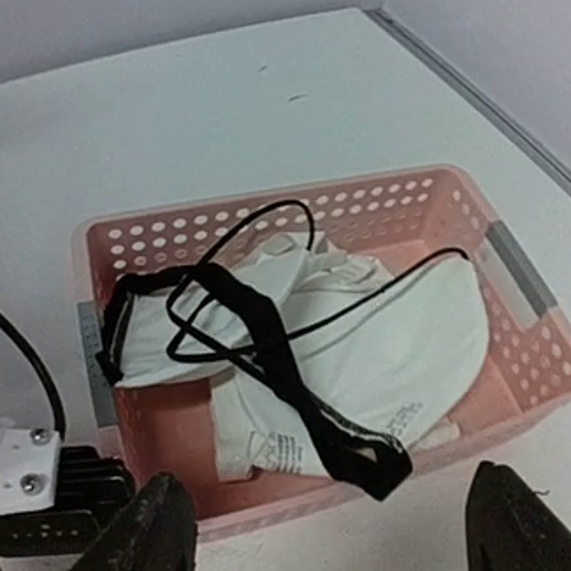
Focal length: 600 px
From the camera's view, does the black strap at (361, 457) sit left or right of the gripper? Format: JSON
Answer:
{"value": "right"}
To reach the black strap at (361, 457), which vertical direction in the picture must the pink basket at (396, 216) travel? Format: JSON
Answer:
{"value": "down"}
Would you say the claw sits to the right of the pink basket at (396, 216)? Format: JSON
Answer:
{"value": false}
Hey, can you tell me whether the pink basket at (396, 216) is closer to the camera or farther from it than the black strap at (361, 457)? Format: JSON
Answer:
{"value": "farther"}
